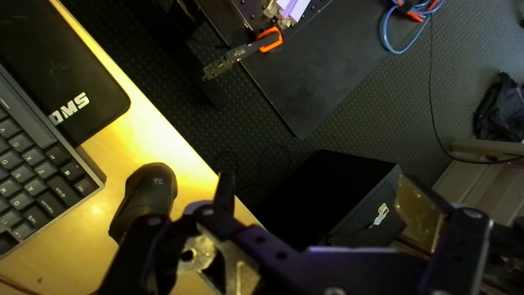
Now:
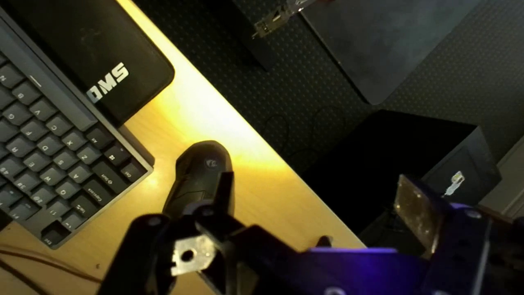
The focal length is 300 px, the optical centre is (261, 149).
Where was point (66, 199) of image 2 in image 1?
[19, 210]
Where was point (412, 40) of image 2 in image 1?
[329, 89]
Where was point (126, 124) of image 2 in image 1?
[82, 145]
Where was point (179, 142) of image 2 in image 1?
[130, 163]
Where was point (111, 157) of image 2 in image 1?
[67, 172]
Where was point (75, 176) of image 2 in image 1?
[30, 188]
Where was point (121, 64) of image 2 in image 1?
[83, 93]
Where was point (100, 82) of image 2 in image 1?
[62, 107]
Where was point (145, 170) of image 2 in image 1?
[97, 186]
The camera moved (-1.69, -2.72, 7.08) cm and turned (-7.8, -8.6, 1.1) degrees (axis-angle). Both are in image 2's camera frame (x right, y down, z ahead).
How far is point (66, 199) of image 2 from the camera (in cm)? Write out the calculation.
In image 1: (19, 210)
Lens distortion: small
With the camera's turn undone = (19, 210) rotated by (7.8, 8.6, -1.1) degrees = (90, 168)
Disparity in y = 168 − 199 = -31 px
Pixels from centre = 168 − 149 = 19 px
Depth = (focal length × move down − pixels from centre × move ahead) / disparity = (300 × (-2.72) − 19 × 7.08) / (-31) = (-816 − 134.52) / (-31) = -950.52 / (-31) = 30.7 cm
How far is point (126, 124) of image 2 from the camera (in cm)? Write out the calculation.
In image 1: (82, 145)
Lens distortion: small
With the camera's turn undone = (82, 145) rotated by (7.8, 8.6, -1.1) degrees = (137, 108)
Disparity in y = 108 − 124 = -16 px
Pixels from centre = 108 − 149 = -41 px
Depth = (focal length × move down − pixels from centre × move ahead) / disparity = (300 × (-2.72) − (-41) × 7.08) / (-16) = (-816 − (-290.28)) / (-16) = -525.72 / (-16) = 32.9 cm
